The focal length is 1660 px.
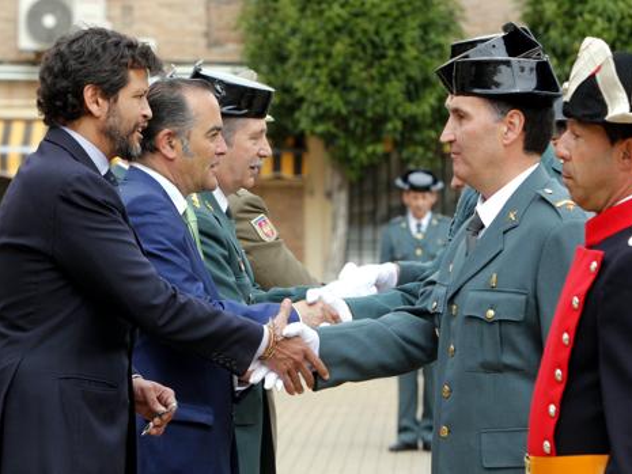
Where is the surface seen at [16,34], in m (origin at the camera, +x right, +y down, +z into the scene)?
(-3.73, -2.53, 20.75)

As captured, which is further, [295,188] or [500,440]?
[295,188]

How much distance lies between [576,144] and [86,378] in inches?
55.5

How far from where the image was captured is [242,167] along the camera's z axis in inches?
235

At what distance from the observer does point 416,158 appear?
1922 centimetres

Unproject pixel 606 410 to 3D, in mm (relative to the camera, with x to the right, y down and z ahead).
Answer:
(620, 371, 3545)

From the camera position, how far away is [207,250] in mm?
5417

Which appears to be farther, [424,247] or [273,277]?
[424,247]

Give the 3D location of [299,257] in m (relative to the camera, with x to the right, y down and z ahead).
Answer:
(-0.20, 0.25, 20.70)

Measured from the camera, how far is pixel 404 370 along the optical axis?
16.6 ft

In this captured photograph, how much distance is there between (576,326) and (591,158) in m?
0.39

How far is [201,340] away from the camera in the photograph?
464 cm

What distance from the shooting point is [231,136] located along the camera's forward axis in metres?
6.02

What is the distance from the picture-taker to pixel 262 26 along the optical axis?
1961 cm

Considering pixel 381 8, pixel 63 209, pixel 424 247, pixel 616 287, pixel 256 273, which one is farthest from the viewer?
pixel 381 8

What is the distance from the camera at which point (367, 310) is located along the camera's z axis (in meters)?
5.60

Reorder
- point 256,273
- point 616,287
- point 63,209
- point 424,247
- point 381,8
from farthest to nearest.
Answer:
point 381,8 > point 424,247 > point 256,273 > point 63,209 > point 616,287

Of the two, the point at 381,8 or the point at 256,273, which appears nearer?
the point at 256,273

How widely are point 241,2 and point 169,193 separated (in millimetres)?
15816

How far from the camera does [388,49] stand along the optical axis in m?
18.7

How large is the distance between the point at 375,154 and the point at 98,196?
15.1 m

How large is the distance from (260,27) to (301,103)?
1048 mm

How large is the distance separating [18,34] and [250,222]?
1455 cm
